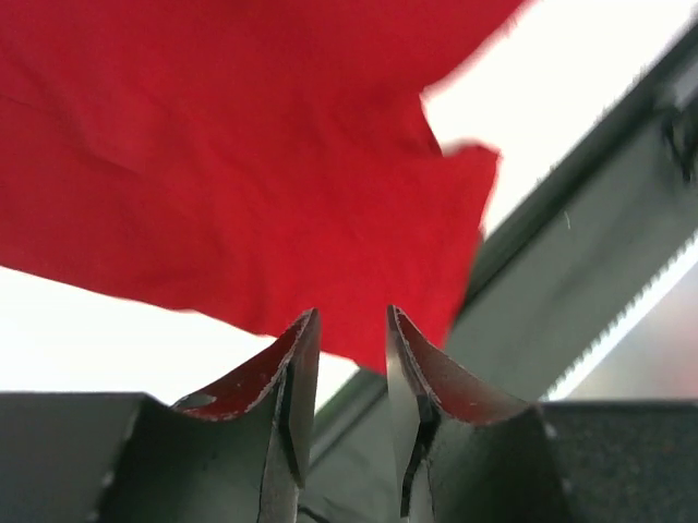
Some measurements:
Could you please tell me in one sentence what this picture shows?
The picture shows a red cloth lying on a white surface, with the two dark jaws of a gripper in the foreground.

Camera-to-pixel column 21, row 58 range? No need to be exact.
23 cm

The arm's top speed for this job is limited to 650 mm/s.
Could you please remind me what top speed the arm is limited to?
The arm's top speed is limited to 650 mm/s.

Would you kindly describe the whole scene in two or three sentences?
A slightly wrinkled red cloth is spread over a bright white surface, reaching past its edge at one corner. Two dark gripper jaws point into the view from the bottom, with a reddish tint on their inner parts. On the right, beyond the white surface, there is a dark grey area with a pale strip at the far side.

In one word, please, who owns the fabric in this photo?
Unknown

